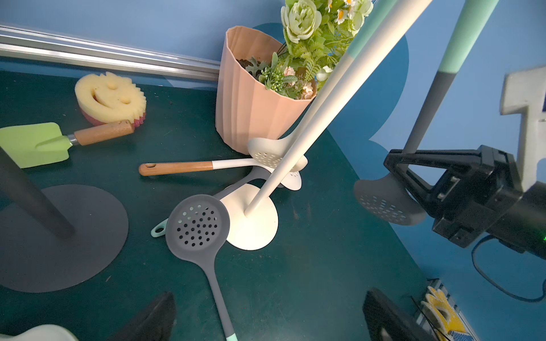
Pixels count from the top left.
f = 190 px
Input: From this vantage point, how far off is the surface at (223,252) (inches)?
Output: 13.3 inches
Input: From this vantage point, how far off is the surface at (332,225) (inches)?
Output: 19.2 inches
Input: From this vantage point, how far off is the surface at (269,105) (inches)?
Output: 13.1 inches
